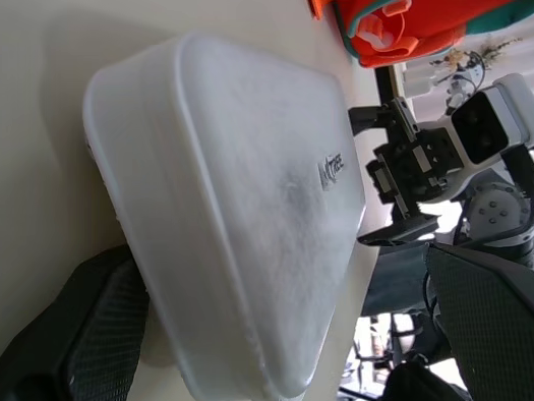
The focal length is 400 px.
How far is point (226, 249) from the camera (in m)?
0.07
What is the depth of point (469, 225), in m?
0.38
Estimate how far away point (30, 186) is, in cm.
7.6
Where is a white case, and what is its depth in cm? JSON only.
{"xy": [220, 141], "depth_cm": 7.4}
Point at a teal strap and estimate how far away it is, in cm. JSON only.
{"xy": [517, 10], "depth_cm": 37.1}
